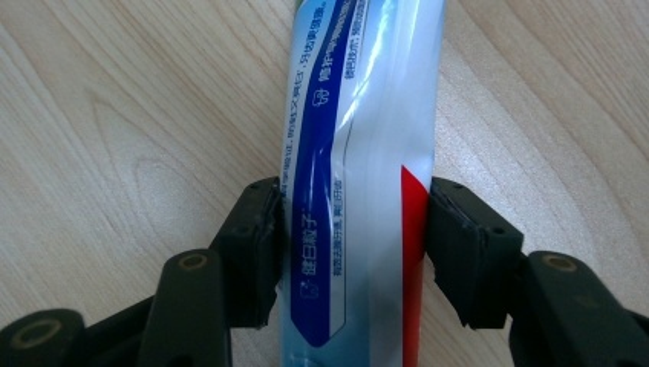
Question: Give me the depth of the spot at x=599, y=213. In cm, please. Roughly is fine. Don't use digits.
Answer: Eleven centimetres.

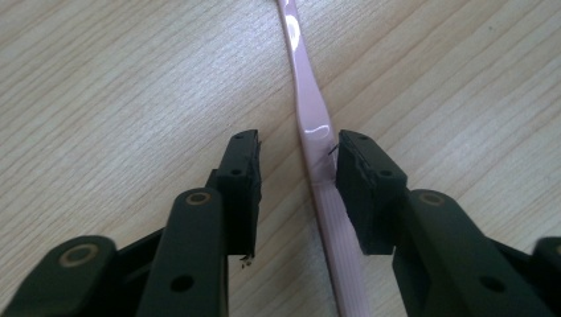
Question: Give me the depth of the table at x=99, y=79. In cm, please. Roughly is fine. Don't use digits.
Answer: Eleven centimetres.

